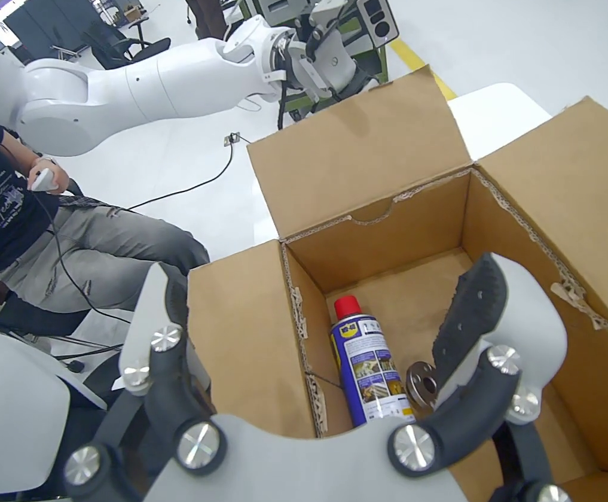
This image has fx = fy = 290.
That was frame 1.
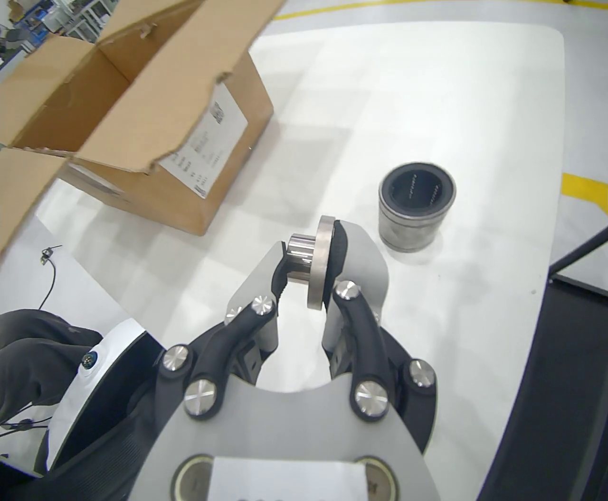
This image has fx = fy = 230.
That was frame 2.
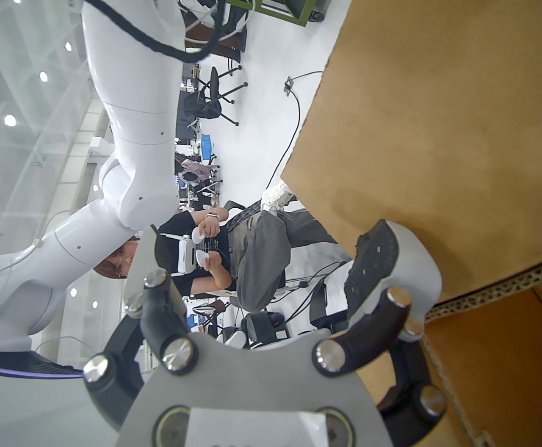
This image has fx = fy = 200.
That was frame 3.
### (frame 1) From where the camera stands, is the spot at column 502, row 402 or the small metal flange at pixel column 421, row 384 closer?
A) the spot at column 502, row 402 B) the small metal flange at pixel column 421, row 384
A

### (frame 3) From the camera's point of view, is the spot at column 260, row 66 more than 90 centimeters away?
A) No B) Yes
B

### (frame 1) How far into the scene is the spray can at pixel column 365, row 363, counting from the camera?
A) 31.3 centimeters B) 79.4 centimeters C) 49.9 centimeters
A

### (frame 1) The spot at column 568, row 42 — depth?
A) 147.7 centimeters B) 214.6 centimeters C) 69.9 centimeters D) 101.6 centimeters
A

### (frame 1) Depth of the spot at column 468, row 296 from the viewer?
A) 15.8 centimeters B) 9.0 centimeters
B

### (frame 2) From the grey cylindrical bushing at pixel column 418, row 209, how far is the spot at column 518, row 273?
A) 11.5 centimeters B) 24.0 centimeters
A

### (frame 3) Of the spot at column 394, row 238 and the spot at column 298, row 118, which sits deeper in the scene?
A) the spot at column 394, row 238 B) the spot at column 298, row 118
B

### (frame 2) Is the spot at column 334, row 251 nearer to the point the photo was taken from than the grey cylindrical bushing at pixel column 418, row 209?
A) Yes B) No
A

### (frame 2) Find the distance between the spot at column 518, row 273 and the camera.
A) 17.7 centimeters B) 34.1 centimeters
A

